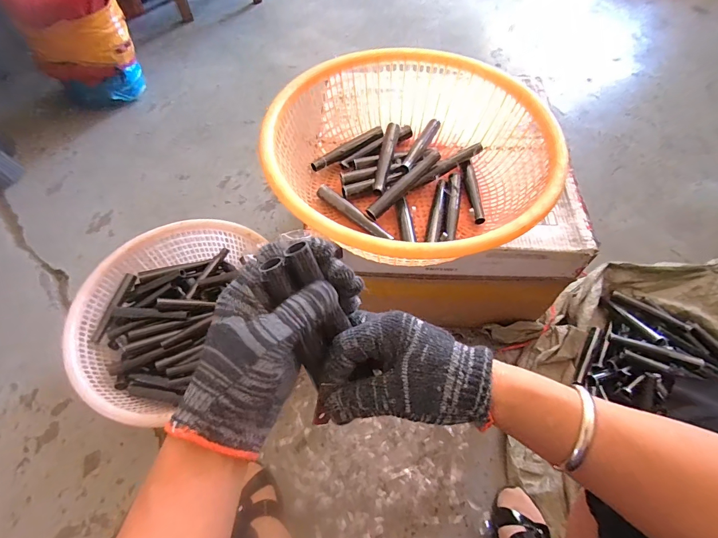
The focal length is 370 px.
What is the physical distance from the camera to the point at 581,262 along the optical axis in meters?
0.574

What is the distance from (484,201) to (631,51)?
4.163ft

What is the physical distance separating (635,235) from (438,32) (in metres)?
0.940

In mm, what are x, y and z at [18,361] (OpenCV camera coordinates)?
(-703, 191, 771)

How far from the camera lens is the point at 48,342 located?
31.24 inches

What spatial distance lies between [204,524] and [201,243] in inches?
27.91

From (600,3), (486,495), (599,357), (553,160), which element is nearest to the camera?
(553,160)

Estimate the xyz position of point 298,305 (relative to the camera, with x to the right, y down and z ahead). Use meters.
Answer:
(-0.039, 0.024, 0.242)

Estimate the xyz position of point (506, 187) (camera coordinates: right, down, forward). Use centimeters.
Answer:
(23.1, -12.8, 58.6)

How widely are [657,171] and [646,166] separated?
0.104 feet

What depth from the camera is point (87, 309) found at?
0.719m

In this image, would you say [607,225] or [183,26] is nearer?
[607,225]

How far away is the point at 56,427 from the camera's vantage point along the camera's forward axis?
0.714 meters

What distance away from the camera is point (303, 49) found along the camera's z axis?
127.9 cm

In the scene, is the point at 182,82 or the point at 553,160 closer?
the point at 553,160

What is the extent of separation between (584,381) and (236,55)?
134.5 cm

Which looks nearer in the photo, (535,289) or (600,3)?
(535,289)

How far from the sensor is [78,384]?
627 mm

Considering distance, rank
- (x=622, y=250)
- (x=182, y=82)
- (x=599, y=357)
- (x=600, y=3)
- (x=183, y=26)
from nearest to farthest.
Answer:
(x=599, y=357)
(x=622, y=250)
(x=182, y=82)
(x=183, y=26)
(x=600, y=3)

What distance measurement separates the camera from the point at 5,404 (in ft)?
2.366

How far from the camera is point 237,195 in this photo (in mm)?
1009

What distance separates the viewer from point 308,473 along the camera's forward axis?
65.5 centimetres

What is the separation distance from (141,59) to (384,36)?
0.814m
